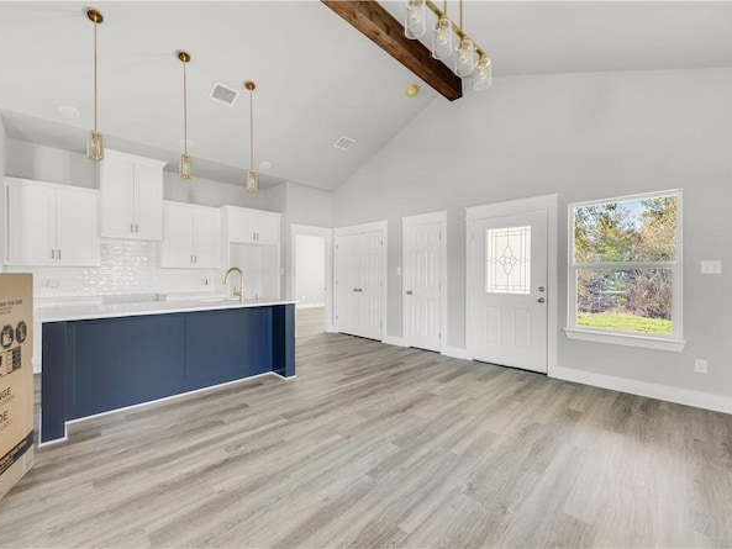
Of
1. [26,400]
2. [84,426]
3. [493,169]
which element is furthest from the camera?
[493,169]

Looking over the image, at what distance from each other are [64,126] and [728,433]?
276 inches

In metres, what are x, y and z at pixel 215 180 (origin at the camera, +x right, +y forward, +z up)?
(-2.66, 6.10, 1.67)

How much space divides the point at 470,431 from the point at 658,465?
1.17 m

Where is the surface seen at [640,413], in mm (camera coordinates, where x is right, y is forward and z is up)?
(2405, 2862, -1221)

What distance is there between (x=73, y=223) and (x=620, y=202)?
6.46 metres

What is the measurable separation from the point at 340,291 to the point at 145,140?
12.5 feet

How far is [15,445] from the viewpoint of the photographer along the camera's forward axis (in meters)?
2.07

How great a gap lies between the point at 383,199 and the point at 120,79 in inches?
145

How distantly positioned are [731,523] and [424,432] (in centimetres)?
168

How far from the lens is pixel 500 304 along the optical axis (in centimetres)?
430

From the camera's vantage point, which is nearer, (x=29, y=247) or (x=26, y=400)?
(x=26, y=400)

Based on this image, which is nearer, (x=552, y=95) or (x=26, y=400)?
(x=26, y=400)

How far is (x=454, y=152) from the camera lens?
4.76 m

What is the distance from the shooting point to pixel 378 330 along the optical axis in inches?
233

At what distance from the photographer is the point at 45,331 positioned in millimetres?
2479

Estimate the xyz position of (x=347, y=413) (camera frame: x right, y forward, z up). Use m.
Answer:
(-0.15, 2.92, -1.21)

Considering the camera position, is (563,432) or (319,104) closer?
(563,432)

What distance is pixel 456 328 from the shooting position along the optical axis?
481 centimetres

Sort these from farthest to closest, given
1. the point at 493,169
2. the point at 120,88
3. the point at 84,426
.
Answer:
the point at 493,169
the point at 120,88
the point at 84,426

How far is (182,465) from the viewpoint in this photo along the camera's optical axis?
86.0 inches

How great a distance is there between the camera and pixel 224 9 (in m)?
3.08

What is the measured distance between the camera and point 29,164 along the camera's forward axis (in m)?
4.46
